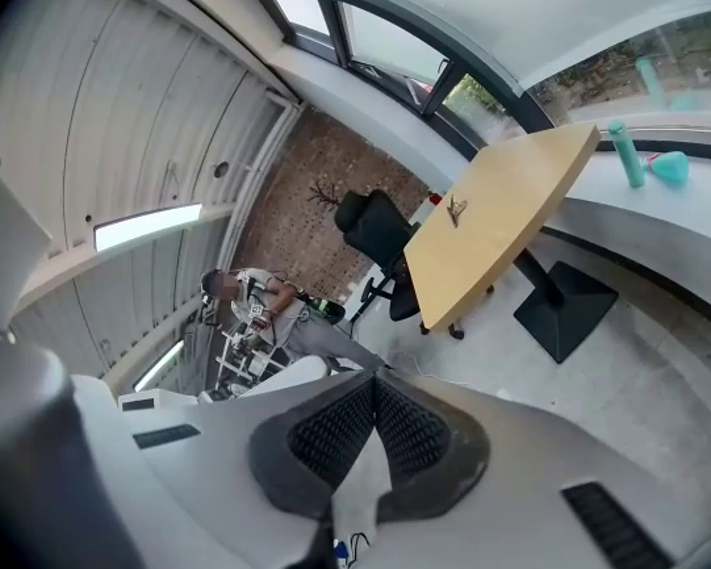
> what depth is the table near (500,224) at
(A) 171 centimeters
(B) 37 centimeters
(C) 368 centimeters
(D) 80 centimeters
(B)
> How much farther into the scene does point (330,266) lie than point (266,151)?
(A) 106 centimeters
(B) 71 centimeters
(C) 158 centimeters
(A)
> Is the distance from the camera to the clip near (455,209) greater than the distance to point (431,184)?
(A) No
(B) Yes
(A)
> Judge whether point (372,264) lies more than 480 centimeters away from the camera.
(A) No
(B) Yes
(A)
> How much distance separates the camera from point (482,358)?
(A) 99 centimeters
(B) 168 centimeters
(A)
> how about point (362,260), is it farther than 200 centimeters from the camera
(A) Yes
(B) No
(A)
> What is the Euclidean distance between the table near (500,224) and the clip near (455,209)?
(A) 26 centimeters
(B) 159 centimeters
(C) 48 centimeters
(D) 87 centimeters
(A)
